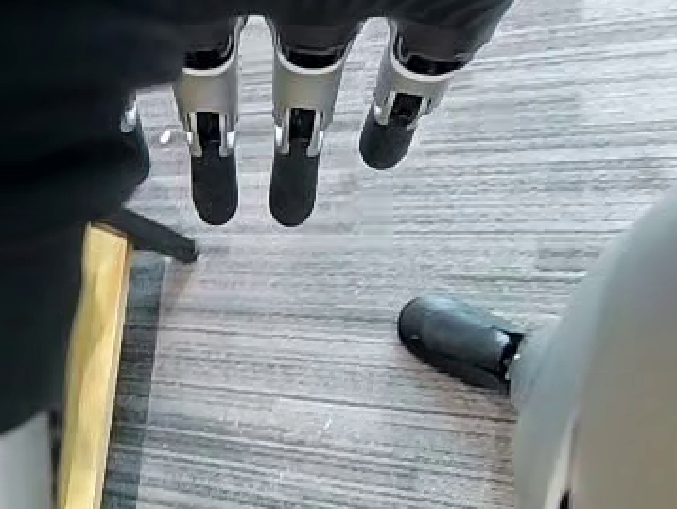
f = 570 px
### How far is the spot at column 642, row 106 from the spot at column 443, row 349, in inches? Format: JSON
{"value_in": 11.1}

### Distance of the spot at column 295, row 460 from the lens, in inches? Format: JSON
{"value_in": 22.9}

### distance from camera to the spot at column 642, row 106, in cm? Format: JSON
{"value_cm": 56.1}

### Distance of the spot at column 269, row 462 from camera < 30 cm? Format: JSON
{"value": false}

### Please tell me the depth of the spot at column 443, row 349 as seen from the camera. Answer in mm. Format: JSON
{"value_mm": 543}

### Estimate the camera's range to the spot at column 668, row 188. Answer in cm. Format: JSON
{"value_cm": 54.5}

